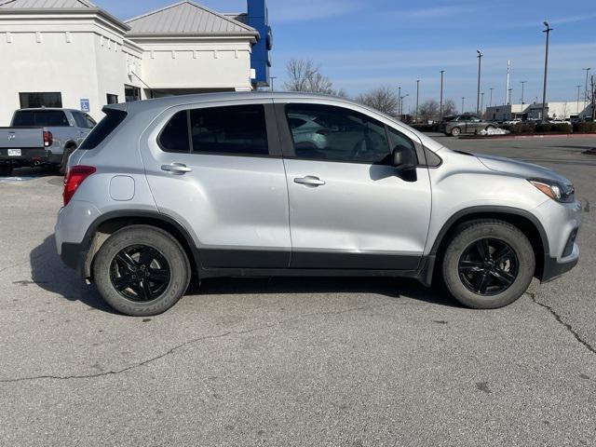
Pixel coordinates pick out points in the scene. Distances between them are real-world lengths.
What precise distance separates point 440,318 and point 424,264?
1.52ft

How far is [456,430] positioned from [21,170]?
1638cm

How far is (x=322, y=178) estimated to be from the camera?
13.9ft

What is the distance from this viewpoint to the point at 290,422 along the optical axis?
9.71ft

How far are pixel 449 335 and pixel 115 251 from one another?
2.78 meters

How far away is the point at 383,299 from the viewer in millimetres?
4824

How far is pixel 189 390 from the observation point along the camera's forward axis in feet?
10.8

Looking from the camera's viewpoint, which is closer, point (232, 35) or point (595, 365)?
point (595, 365)

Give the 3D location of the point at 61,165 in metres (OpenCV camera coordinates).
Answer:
(-6.24, -1.54, 13.75)

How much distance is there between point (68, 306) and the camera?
470 centimetres

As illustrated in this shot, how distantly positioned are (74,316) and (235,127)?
2.13 metres

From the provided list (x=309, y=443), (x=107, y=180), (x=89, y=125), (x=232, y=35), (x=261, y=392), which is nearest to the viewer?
(x=309, y=443)

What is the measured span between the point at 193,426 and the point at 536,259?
3.22 m

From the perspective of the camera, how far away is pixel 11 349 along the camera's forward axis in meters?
3.85

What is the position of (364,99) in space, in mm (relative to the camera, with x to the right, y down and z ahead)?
(8945, -16702, 69938)

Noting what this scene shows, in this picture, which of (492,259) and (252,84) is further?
(252,84)

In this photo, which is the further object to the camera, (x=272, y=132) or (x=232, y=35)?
(x=232, y=35)

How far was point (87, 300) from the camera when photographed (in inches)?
191

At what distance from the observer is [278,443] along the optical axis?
2.77 metres

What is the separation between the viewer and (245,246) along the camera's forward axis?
4.33m

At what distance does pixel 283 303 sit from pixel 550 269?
7.65 ft

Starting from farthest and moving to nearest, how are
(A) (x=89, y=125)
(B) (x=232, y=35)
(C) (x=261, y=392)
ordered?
(B) (x=232, y=35) → (A) (x=89, y=125) → (C) (x=261, y=392)

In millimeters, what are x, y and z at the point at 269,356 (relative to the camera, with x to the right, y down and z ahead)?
(-204, 952, 3734)
